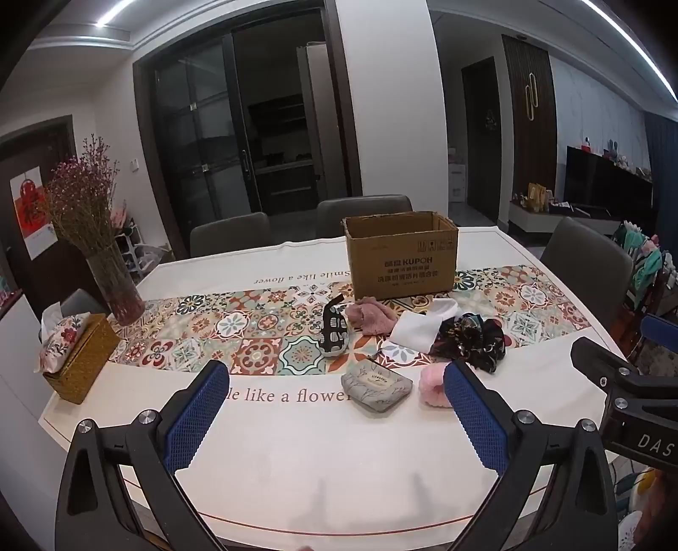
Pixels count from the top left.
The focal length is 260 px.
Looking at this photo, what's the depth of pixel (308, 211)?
Relative to the camera, pixel (308, 211) sits at a depth of 11.7 ft.
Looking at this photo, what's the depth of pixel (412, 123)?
Relative to the camera, pixel (412, 123) sits at a depth of 4.4 ft.
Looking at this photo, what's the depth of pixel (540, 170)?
Relative to the camera, pixel (540, 170) sits at a depth of 6.5 ft.
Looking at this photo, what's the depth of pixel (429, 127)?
Relative to the camera, pixel (429, 127) sits at a depth of 4.4 ft.
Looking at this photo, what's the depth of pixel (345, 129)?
Relative to the camera, pixel (345, 129) sits at a depth of 4.5 ft.
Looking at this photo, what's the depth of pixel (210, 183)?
Relative to the camera, pixel (210, 183) sits at a depth of 5.5 ft.
